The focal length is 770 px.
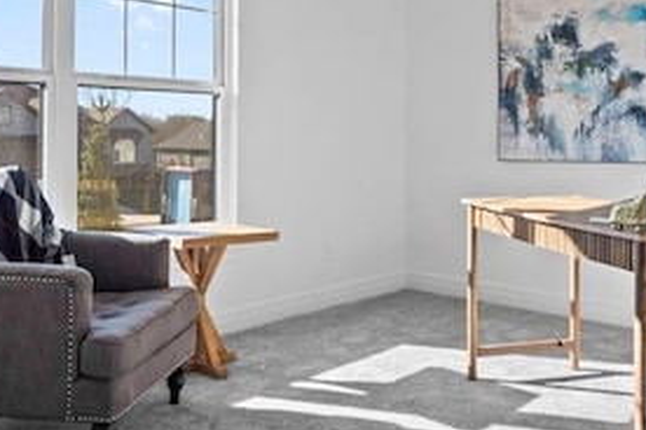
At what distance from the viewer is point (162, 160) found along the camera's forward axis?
393 cm

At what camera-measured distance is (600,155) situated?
13.7ft

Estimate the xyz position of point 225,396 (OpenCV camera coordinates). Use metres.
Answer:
(-0.37, 0.70, 3.19)

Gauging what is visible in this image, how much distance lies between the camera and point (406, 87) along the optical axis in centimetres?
509

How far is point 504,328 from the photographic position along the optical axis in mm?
4158

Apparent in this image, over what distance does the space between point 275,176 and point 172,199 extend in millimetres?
633

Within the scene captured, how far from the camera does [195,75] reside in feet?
13.2

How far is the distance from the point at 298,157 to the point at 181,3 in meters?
1.10

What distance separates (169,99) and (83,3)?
0.64 meters

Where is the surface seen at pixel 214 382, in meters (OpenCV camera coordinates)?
(-0.44, 0.68, 3.36)

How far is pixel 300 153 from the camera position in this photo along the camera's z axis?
4475mm

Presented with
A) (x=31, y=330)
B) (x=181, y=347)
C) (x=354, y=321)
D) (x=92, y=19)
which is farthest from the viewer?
(x=354, y=321)

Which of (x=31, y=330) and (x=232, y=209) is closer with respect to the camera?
(x=31, y=330)

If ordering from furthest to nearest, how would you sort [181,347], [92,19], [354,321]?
[354,321]
[92,19]
[181,347]

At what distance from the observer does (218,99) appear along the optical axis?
4.13 metres

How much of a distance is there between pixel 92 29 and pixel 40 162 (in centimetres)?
66

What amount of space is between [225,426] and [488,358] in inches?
52.4

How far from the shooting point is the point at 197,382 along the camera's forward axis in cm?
336

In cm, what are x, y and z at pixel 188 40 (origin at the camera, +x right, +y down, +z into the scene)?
(-70, -91, 398)

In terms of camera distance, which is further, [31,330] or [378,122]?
[378,122]

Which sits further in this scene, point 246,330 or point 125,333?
point 246,330

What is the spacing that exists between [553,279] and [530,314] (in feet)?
0.81

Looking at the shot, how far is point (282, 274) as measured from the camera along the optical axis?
445 cm
